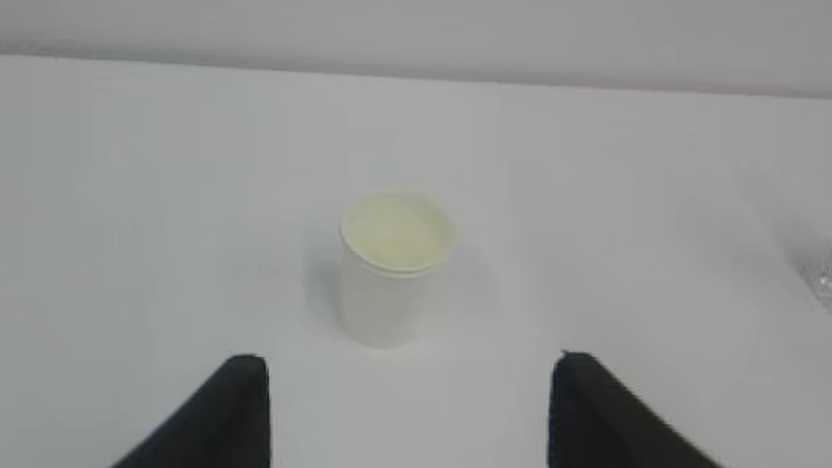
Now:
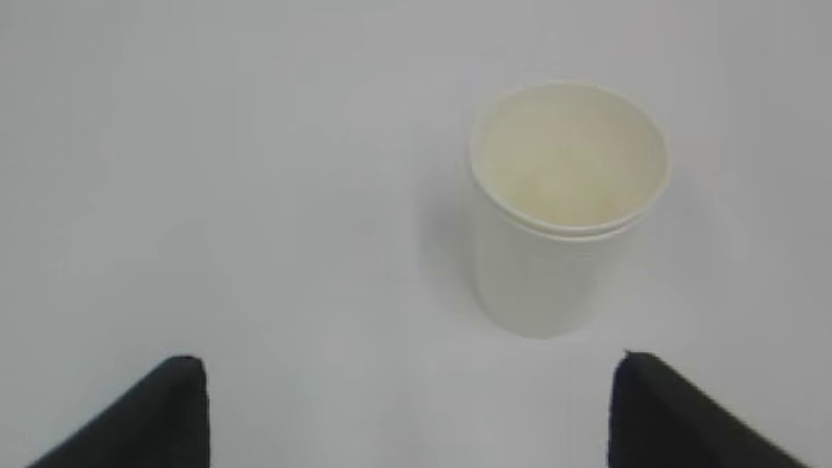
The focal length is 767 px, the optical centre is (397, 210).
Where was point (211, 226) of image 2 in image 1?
[163, 266]
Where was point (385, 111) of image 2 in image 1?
[289, 201]
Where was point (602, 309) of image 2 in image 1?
[419, 333]
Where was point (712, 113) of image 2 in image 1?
[504, 220]
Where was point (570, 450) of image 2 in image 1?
[389, 412]
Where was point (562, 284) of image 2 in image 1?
[390, 305]
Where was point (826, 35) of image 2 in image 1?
[583, 178]
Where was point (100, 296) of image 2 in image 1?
[84, 306]
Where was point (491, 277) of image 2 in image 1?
[349, 303]
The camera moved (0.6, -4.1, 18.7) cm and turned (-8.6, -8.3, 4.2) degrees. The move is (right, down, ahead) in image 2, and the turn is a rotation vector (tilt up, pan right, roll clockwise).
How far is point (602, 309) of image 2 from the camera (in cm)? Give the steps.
In image 1: (419, 333)
Lens distortion: small
With the camera's turn undone = (419, 333) rotated by (8.6, 8.3, -4.2) degrees = (535, 212)
Shift in y = 212 − 309 = -97 px
Pixels from centre = 212 − 210 = 2 px
Depth = (focal length × move down − pixels from centre × move ahead) ÷ shift = (767 × (-4.1) − 2 × 18.7) ÷ (-97) = (-3144.7 − 37.4) ÷ (-97) = -3182.1 ÷ (-97) = 32.8 cm
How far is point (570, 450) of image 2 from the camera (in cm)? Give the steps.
In image 1: (389, 412)
Lens distortion: small
With the camera's turn undone = (389, 412) rotated by (8.6, 8.3, -4.2) degrees = (510, 290)
Shift in y = 290 − 450 = -160 px
Pixels from centre = 290 − 210 = 80 px
Depth = (focal length × move down − pixels from centre × move ahead) ÷ shift = (767 × (-4.1) − 80 × 18.7) ÷ (-160) = (-3144.7 − 1496) ÷ (-160) = -4640.7 ÷ (-160) = 29.0 cm
